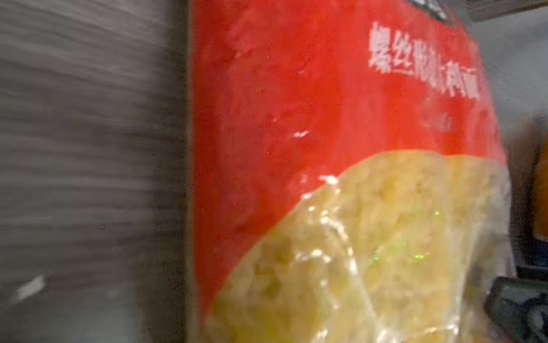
What distance is the spot at pixel column 350, row 236 from the camera at (millimetres)? Leave out the unit.
=> 115
Please determine how far apart the spot at pixel column 350, row 236 and the spot at pixel column 137, row 243 are. Report lengths in millimetres. Leave out the unit.
=> 57
Tell me the distance between the camera and the spot at pixel column 384, row 63. Report lengths in millimetres. Leave out the unit.
=> 131
Under 60 millimetres from the camera, the spot at pixel column 18, row 269? Write 1 for yes and 0 for no.
=> 0
which one closer to camera, the spot at pixel column 137, row 243 or the spot at pixel column 520, row 1?
=> spot at pixel column 137, row 243
What's the range from the camera to the spot at pixel column 208, row 67 (millimetres)? Leave out the unit.
=> 104
